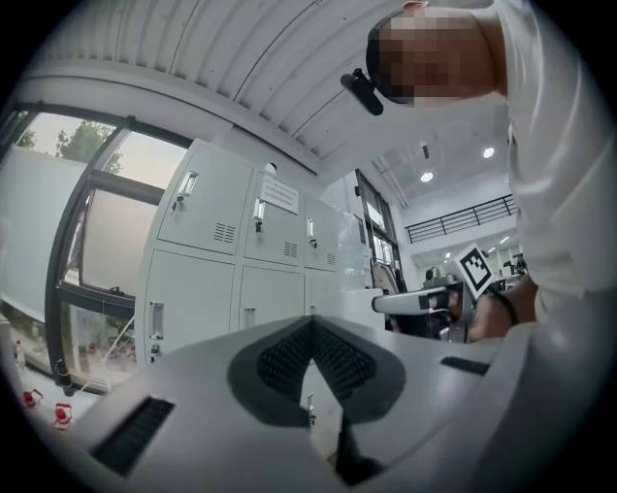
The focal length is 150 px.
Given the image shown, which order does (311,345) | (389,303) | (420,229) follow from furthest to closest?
(420,229) > (389,303) > (311,345)

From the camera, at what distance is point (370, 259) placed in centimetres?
238.4

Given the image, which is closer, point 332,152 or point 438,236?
point 332,152

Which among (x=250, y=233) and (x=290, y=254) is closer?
(x=250, y=233)

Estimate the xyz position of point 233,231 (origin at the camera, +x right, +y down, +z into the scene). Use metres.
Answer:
(-0.272, -0.054, 0.497)

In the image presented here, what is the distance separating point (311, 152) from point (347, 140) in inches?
18.22

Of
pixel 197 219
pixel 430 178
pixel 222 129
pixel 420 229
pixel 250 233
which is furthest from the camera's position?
pixel 420 229

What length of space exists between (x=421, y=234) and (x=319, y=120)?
6.237m

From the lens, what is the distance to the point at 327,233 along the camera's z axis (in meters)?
0.890

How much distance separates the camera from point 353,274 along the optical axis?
1.095 metres

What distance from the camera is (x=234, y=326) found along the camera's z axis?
420 millimetres

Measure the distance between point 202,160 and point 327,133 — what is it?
147.2 centimetres

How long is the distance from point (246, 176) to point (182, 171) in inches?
10.36

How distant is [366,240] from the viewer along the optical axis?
2442 millimetres

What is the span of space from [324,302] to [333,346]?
695 millimetres

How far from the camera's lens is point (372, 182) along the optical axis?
15.658ft

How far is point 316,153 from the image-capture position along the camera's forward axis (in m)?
1.683

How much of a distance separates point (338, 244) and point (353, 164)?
1.131 meters

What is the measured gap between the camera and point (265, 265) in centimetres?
55.7

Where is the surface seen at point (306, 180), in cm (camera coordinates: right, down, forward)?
(-2.9, -78.7, 164.2)

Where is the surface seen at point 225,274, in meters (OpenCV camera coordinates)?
(-0.275, 0.093, 0.447)

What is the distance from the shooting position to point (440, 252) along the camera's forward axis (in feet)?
15.555

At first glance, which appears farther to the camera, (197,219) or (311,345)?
(197,219)
